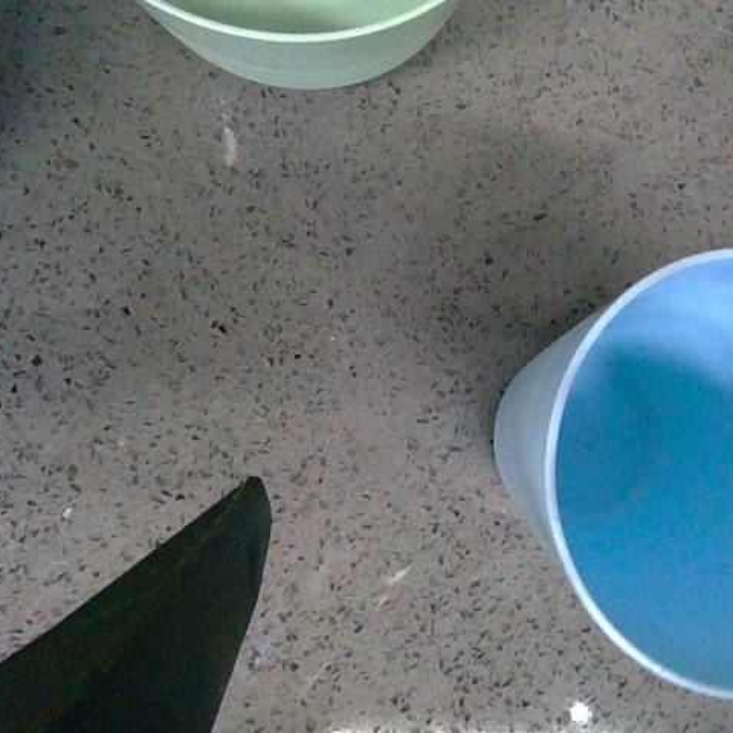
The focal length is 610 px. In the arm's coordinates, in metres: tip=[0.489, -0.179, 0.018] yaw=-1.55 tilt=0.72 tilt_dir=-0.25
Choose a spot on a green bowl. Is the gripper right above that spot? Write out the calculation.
Green bowl: at (295, 45)
Where the gripper would land: (417, 490)
Error right in the picture: about -0.040 m
Error up in the picture: about 0.100 m
Picture right, in the arm's axes = (cos(yaw), sin(yaw)) = (cos(-1.55), sin(-1.55)) = (0.021, -1.000)
Picture up, in the arm's axes = (-sin(yaw), cos(yaw)) = (1.000, 0.021)
Move = error right * picture right + error up * picture up = -0.040 * (0.021, -1.000) + 0.100 * (1.000, 0.021) = (0.099, 0.042) m
New position = tip + move = (0.489, -0.179) + (0.099, 0.042) = (0.588, -0.137) m
Distance to move = sqrt(0.099^2 + 0.042^2) = 0.108 m
Lined up (within 0.02 m)? 0.108 >= 0.02, so no
